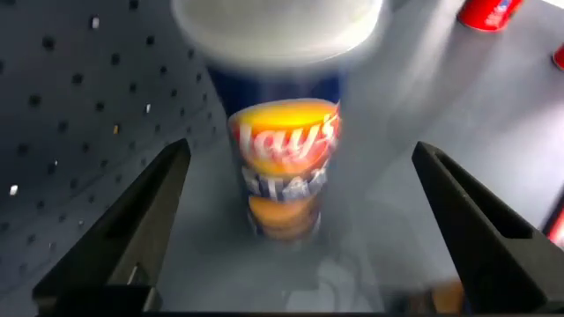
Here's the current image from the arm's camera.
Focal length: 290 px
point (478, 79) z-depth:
35.7 cm
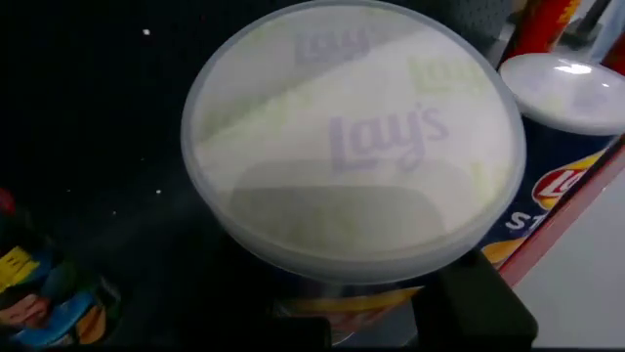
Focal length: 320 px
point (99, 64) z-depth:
28.0 cm
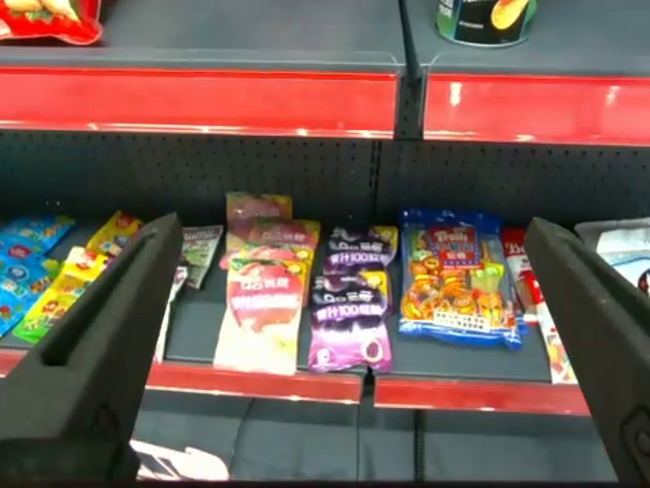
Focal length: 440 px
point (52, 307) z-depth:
64.6 cm
